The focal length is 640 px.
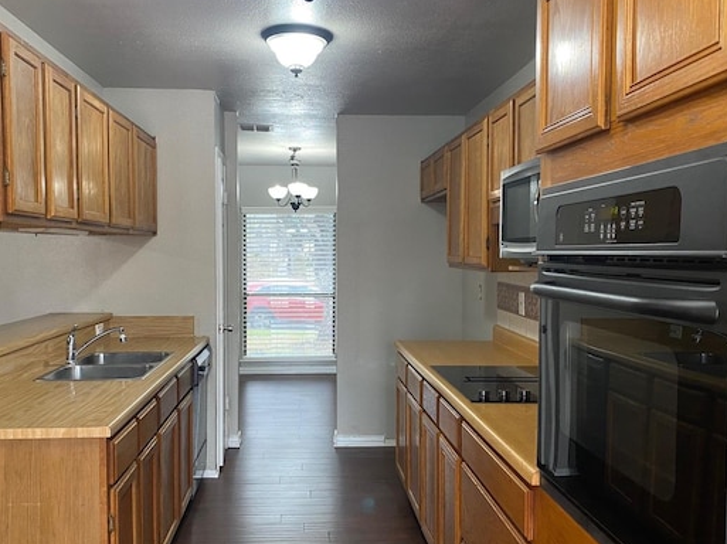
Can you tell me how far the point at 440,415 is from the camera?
9.48 ft

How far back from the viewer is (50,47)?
3247 millimetres

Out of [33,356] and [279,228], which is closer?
[33,356]

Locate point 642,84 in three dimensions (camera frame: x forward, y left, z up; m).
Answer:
(1.20, -0.51, 0.35)

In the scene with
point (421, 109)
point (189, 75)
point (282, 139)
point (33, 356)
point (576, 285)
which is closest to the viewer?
point (576, 285)

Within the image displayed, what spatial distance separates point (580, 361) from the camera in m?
1.42

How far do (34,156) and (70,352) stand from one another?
1289 millimetres

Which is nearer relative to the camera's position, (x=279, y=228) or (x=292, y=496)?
(x=292, y=496)

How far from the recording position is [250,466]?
4.44 metres

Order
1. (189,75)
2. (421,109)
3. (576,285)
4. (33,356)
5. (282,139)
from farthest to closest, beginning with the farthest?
(282,139) > (421,109) > (189,75) > (33,356) > (576,285)

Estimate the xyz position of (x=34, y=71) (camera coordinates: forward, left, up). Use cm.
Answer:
(233, 123, 75)

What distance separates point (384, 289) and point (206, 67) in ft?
7.14

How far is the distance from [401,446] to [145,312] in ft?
6.17

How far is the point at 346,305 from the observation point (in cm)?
495

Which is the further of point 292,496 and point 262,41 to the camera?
point 292,496

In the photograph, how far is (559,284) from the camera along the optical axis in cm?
147

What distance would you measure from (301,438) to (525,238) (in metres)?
3.40

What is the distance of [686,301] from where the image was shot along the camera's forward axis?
99cm

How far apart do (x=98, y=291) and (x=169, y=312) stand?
0.47 m

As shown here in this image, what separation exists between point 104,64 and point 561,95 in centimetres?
290

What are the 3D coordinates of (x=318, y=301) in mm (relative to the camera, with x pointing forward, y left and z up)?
(8088, 582, -372)

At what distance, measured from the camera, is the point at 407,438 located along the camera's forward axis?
3.81m

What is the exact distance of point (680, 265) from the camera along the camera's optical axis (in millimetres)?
1049
